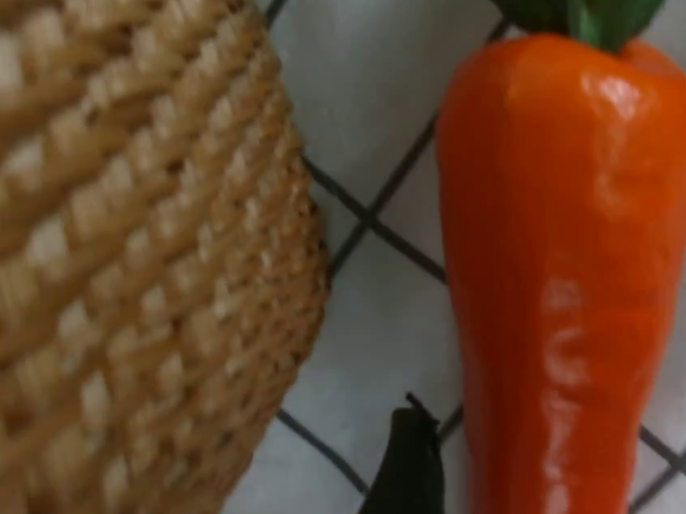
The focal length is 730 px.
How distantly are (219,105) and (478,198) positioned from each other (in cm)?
4.2

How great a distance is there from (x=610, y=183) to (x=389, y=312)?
61 millimetres

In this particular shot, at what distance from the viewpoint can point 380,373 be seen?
0.515 ft

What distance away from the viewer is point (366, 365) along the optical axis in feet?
0.517

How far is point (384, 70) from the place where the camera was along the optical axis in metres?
0.147

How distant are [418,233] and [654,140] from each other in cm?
5.4

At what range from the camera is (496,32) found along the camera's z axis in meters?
0.141

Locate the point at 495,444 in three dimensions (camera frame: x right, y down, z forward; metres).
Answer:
(0.027, 0.033, 0.127)

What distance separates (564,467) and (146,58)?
90 mm

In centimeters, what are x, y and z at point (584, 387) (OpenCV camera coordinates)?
(3.8, 2.1, 11.5)

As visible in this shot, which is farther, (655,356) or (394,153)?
(394,153)

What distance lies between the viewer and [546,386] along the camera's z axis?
117 mm

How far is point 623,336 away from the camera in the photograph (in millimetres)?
111

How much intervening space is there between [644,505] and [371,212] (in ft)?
0.268

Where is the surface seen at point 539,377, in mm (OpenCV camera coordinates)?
(31, 19, 117)

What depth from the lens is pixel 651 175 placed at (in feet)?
0.351

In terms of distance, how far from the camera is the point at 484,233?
0.379ft

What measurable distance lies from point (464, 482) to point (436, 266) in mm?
67

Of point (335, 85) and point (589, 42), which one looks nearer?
point (589, 42)

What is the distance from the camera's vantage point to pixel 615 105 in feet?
0.347

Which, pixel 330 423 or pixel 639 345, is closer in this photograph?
pixel 639 345
